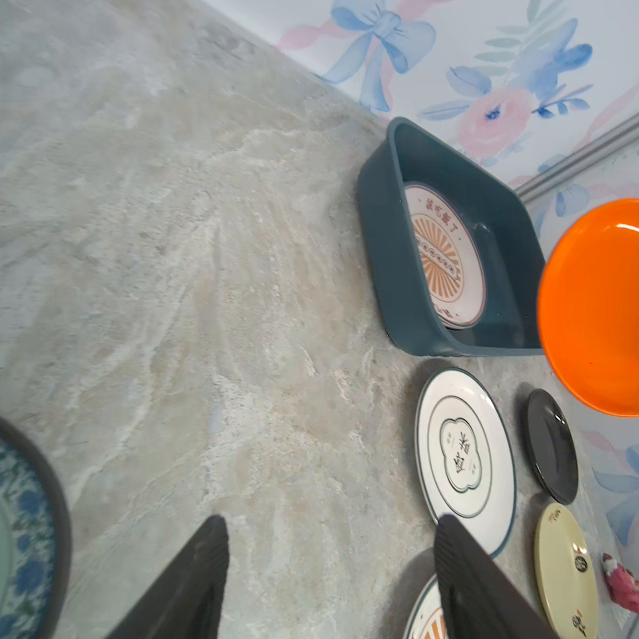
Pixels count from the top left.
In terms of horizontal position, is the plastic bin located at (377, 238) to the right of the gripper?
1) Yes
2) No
1
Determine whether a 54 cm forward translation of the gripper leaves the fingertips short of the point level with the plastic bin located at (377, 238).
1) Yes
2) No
2
